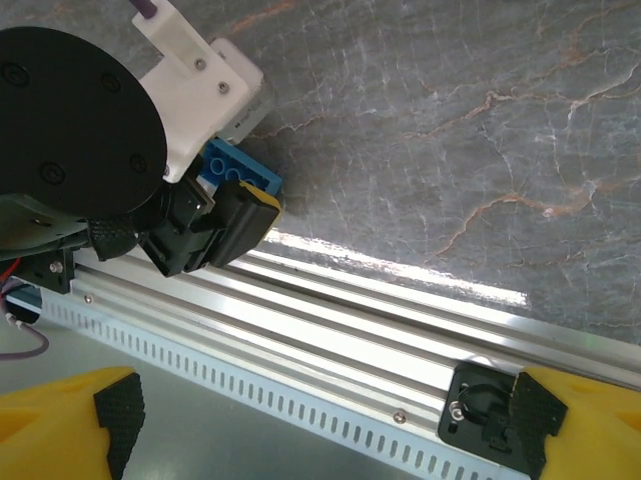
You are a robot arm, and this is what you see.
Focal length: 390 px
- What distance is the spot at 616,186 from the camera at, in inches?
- 9.2 inches
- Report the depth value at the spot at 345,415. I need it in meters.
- 0.345 meters
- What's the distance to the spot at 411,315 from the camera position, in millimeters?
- 302 millimeters
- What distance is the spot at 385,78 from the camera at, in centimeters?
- 26.8 centimeters
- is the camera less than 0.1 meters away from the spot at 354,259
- no
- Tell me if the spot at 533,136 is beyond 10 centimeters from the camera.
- yes
